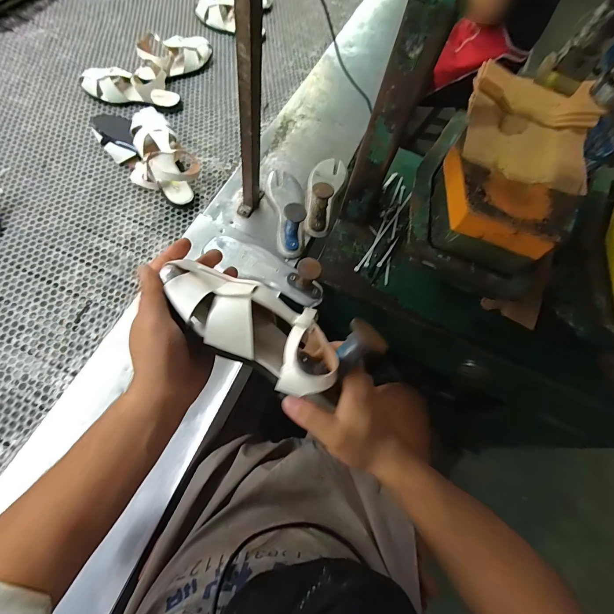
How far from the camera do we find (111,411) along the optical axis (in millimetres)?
303

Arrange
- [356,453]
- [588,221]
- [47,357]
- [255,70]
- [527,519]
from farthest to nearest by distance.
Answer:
1. [527,519]
2. [588,221]
3. [47,357]
4. [255,70]
5. [356,453]

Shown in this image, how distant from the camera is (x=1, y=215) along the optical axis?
668 millimetres

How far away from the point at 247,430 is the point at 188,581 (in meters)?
0.255

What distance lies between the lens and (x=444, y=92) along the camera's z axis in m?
1.428

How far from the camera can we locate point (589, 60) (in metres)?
0.468

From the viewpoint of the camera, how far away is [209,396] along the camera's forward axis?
21.32 inches

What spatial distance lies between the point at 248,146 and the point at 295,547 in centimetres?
64.4

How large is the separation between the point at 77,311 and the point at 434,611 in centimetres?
81.2

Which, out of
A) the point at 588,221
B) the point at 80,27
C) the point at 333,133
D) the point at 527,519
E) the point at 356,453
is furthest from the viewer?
the point at 527,519

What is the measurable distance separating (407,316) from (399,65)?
1.416ft

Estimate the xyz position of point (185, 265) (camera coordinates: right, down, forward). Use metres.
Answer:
(-0.129, -0.044, 0.329)

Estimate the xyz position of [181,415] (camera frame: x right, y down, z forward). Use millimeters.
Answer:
(-134, 116, 332)

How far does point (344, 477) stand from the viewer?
21.42 inches

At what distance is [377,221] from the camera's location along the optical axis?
744 millimetres

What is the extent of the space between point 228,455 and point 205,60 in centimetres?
111.5

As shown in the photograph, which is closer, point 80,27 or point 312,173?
point 312,173

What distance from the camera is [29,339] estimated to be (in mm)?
578

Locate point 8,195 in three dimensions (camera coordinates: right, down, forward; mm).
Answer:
(-658, -246, 687)

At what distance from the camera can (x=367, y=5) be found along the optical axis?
3.925 ft

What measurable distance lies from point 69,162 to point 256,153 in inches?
20.55

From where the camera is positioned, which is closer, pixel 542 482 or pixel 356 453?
pixel 356 453

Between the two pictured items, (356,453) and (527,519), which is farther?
(527,519)
